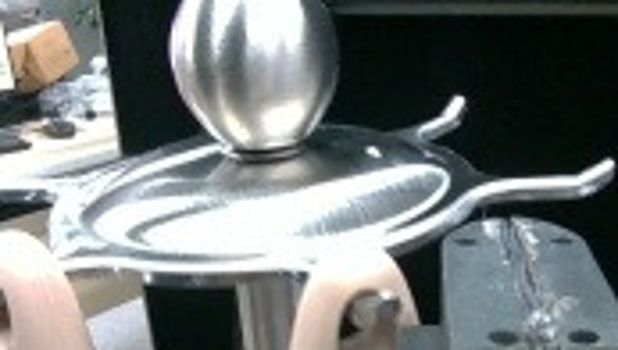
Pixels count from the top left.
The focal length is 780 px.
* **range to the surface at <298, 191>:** 0.14 m
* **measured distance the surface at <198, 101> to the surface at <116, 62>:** 1.35 m
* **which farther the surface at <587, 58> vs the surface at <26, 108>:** The surface at <26, 108>
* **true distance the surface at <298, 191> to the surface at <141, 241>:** 0.03 m
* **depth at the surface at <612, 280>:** 1.21 m
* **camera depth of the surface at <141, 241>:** 0.14 m
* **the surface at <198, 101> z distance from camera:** 0.16 m
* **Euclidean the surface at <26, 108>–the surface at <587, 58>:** 1.47 m
